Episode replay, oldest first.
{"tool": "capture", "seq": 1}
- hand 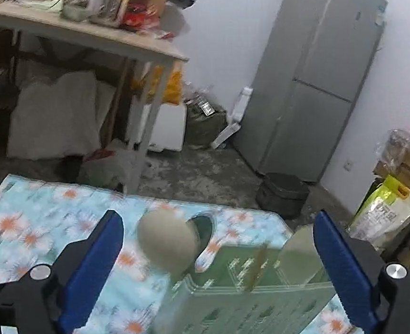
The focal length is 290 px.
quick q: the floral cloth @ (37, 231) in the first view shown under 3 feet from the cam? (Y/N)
Y

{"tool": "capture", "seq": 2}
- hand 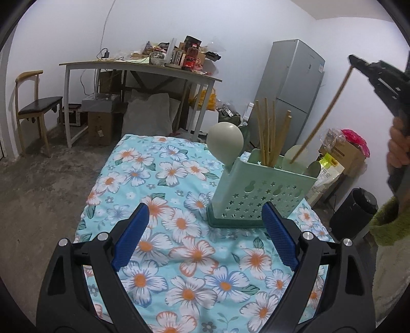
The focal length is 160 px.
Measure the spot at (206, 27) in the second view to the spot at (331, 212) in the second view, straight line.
9.2 feet

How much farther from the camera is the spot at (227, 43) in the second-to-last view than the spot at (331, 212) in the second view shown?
3.0 feet

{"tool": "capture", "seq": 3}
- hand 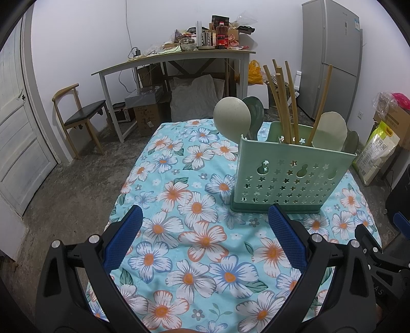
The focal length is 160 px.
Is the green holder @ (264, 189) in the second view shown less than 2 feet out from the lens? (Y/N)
Y

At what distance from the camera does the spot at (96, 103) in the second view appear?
3.2 feet

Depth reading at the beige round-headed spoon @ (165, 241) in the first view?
0.8 feet

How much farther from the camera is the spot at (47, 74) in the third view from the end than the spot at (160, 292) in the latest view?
3.8 feet

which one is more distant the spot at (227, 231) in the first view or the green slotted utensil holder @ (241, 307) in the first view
The spot at (227, 231) in the first view

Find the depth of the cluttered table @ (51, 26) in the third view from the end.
2.5 feet

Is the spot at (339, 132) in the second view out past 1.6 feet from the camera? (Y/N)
Y

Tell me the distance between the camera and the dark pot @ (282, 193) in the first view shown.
5.2 feet

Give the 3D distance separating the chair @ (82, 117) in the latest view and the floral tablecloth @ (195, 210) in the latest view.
4.3 feet

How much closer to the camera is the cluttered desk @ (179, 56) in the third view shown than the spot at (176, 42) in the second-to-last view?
2.8 feet

